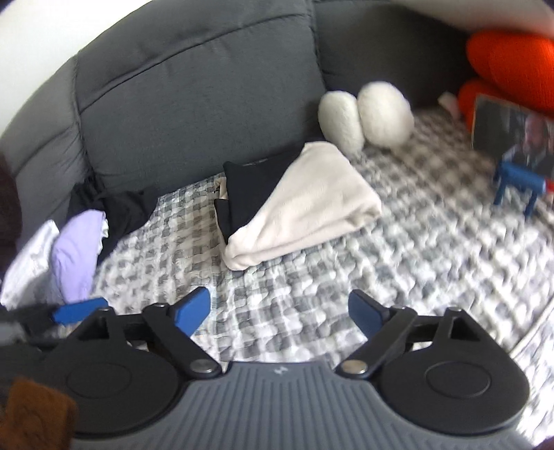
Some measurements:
**the depth at pixel (303, 66)?**
43.4 centimeters

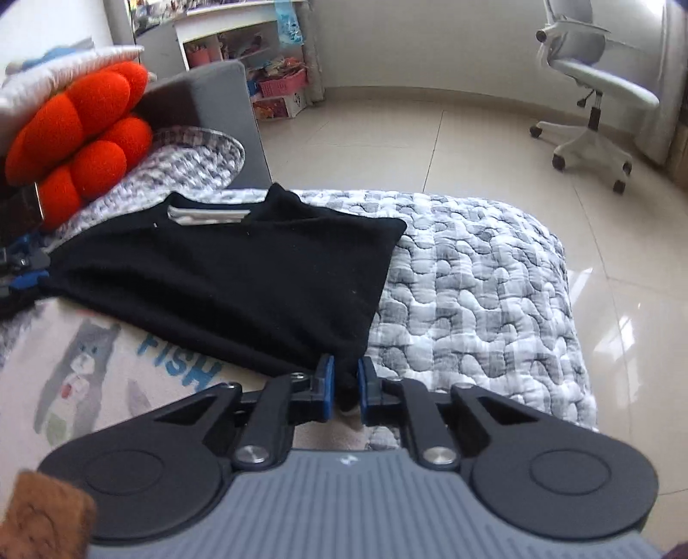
**the depth at pixel (589, 160)?**
105.8 centimeters

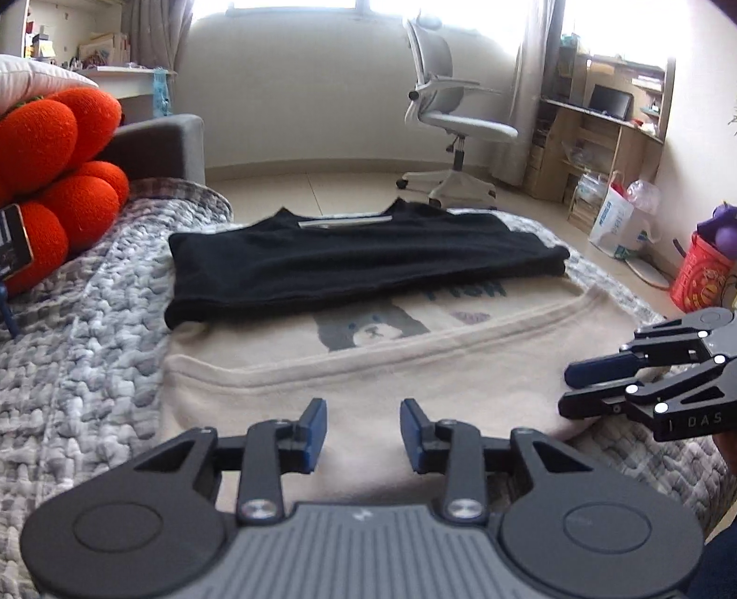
**the depth at pixel (522, 133)?**
196.7 centimeters

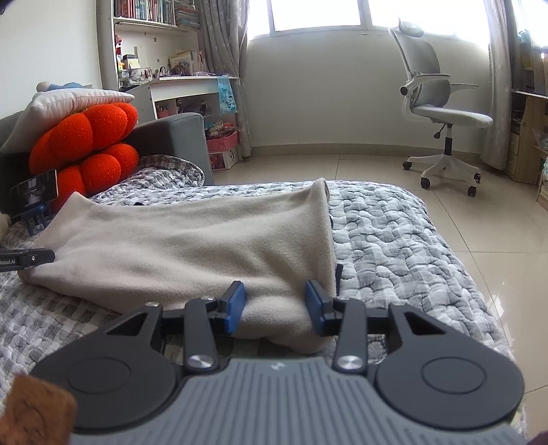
**the depth at pixel (296, 176)?**
165.5 centimeters

